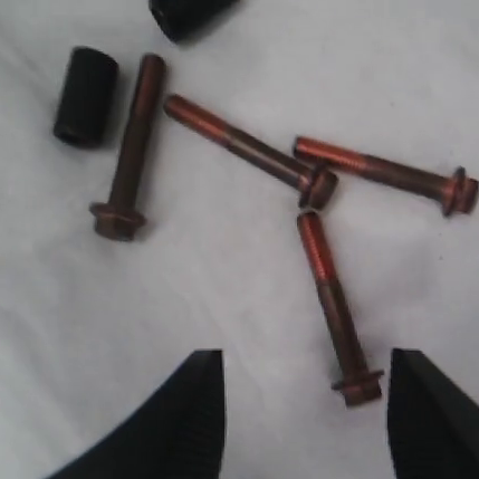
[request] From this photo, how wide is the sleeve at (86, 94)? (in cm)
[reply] 1.7 cm
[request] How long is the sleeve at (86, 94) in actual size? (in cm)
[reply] 3.3 cm
